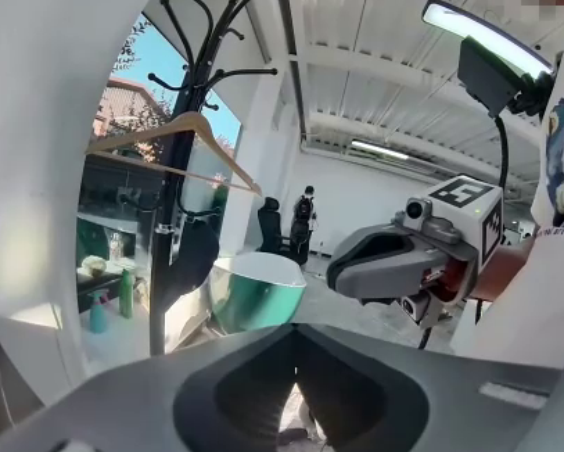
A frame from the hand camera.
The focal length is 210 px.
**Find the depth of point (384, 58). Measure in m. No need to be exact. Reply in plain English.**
Judging by eye, point (384, 58) is 1.6 meters from the camera.

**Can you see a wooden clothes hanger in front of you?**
Yes, I can.

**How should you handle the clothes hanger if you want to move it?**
I should grip its thin wooden frame firmly and lift it gently so that its hook clears whatever it hangs on without knocking the stand.

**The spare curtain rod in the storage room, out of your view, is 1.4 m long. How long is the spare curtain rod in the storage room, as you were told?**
The spare curtain rod is 1.4 m long.

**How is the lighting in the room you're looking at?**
It is bright, with daylight from the window and lit ceiling lights.

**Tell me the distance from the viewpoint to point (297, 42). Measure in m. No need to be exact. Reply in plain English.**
Point (297, 42) lies at roughly 1.6 meters from the camera.

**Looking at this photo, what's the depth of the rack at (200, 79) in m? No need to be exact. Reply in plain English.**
Judging by eye, the rack at (200, 79) is 0.5 meters from the camera.

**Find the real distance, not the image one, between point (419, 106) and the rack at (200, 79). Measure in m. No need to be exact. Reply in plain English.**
Point (419, 106) and the rack at (200, 79) are 2.8 meters apart.

